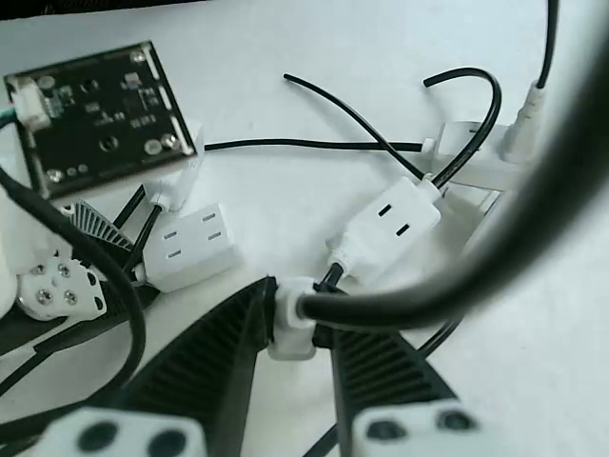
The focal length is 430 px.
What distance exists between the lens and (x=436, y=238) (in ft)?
0.707

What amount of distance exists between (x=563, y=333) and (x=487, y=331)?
3.1 centimetres

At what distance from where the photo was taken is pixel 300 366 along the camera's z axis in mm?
198

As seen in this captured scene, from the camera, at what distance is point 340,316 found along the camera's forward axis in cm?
11.0

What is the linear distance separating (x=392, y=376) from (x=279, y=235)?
14.7 centimetres

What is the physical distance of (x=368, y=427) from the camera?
73 mm

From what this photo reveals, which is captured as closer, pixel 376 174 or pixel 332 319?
pixel 332 319

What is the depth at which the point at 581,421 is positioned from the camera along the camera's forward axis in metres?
0.169

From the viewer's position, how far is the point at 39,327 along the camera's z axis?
0.150 metres

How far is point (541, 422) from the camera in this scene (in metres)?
0.172

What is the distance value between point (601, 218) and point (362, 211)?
11.5 centimetres

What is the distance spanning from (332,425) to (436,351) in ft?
0.180

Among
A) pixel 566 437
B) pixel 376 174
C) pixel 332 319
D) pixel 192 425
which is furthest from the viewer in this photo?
pixel 376 174

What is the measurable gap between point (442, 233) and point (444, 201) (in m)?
0.018

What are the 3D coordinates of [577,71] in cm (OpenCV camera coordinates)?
(15.9, -8.6, 24.8)

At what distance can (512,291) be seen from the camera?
0.646ft

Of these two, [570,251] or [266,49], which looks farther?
[266,49]

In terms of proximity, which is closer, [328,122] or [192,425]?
[192,425]

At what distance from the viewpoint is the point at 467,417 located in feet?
0.248

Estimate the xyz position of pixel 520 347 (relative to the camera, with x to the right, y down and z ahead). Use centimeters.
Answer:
(9.5, 5.3, 18.6)

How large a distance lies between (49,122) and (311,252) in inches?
5.22

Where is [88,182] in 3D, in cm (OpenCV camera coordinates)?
(-6.1, -1.2, 12.6)

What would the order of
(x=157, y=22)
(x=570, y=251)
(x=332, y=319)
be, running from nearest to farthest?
(x=332, y=319) < (x=570, y=251) < (x=157, y=22)
